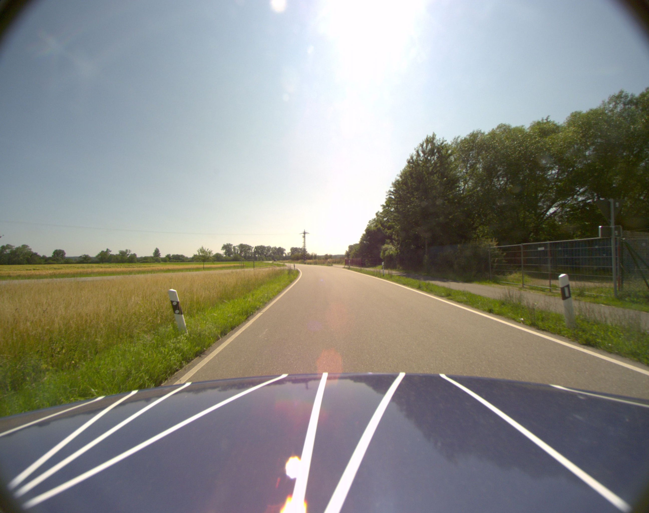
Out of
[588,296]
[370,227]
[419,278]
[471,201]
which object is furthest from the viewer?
[370,227]

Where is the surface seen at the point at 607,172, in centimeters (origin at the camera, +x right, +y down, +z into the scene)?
(2714, -829, 2197)

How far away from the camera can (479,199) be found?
65.7 feet

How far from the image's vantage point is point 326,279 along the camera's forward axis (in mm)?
16980

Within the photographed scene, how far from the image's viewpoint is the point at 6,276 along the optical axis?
2627 cm

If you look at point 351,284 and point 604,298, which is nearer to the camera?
point 604,298

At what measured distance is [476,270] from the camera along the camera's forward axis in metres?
16.2

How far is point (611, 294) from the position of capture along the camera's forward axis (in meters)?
7.01

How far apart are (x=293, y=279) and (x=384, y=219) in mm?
28104

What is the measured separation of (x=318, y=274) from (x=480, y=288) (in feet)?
48.9

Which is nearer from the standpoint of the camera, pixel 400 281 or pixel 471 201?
pixel 400 281

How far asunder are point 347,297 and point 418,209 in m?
16.4

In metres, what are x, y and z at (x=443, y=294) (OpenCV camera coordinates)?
(4.79, 1.43, 9.29)

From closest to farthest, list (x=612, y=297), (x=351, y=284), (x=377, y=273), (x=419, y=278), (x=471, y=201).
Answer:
(x=612, y=297) → (x=351, y=284) → (x=419, y=278) → (x=377, y=273) → (x=471, y=201)

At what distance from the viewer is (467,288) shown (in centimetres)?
1069

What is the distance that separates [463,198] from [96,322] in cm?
2342

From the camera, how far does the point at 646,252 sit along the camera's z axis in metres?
16.3

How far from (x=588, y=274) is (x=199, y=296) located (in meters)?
25.6

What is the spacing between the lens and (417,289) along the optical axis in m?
10.5

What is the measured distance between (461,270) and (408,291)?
23.4 ft

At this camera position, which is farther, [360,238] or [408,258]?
[360,238]

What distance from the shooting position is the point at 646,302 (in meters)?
6.00

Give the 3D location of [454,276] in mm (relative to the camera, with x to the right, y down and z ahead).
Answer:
(8499, 1142, 15052)
